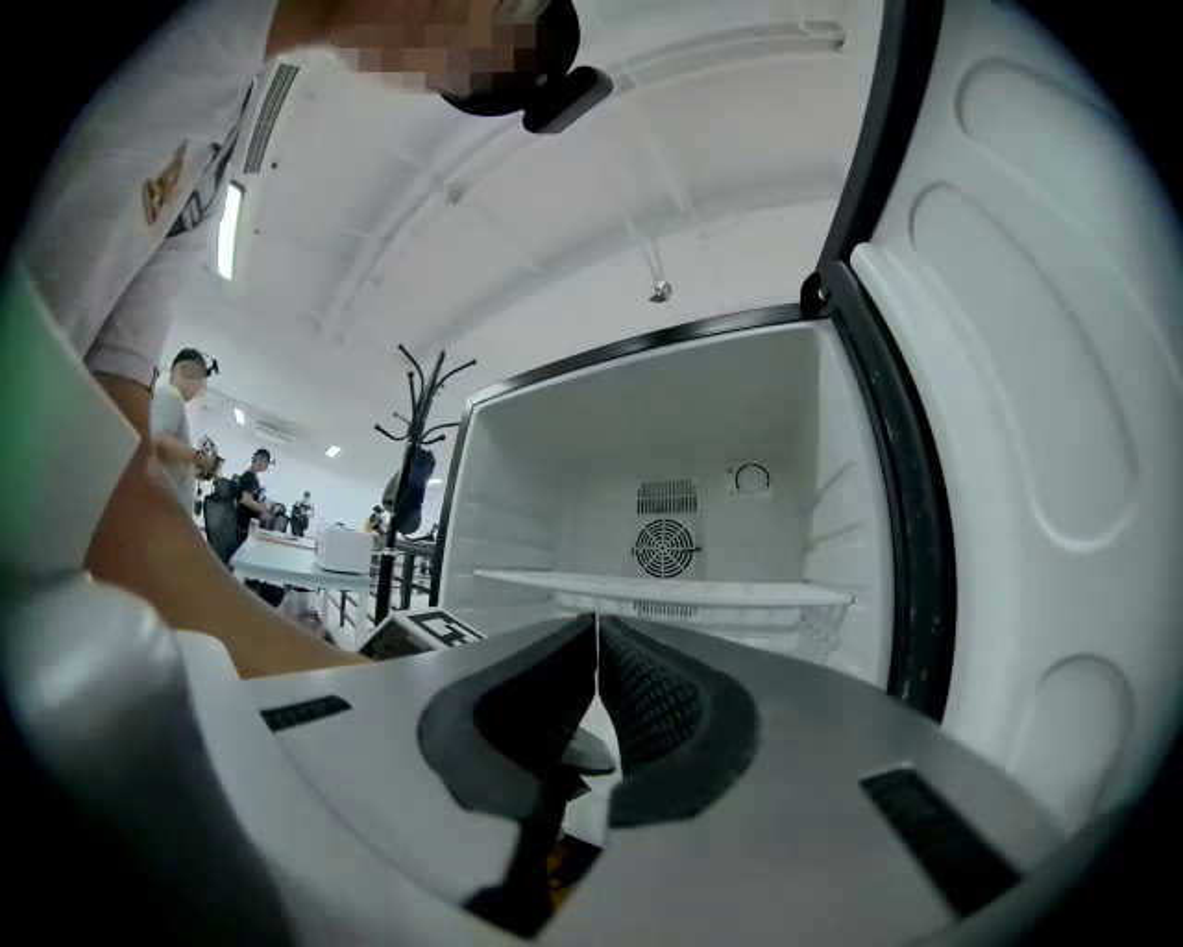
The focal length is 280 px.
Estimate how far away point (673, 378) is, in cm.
25.4
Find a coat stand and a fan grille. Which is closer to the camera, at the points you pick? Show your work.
Coat stand: pixel (422, 417), depth ≈ 101.2 cm
Fan grille: pixel (666, 548), depth ≈ 39.1 cm
Depths: 39.1 < 101.2
Answer: fan grille
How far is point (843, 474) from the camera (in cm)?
17.5
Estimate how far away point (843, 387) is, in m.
0.157
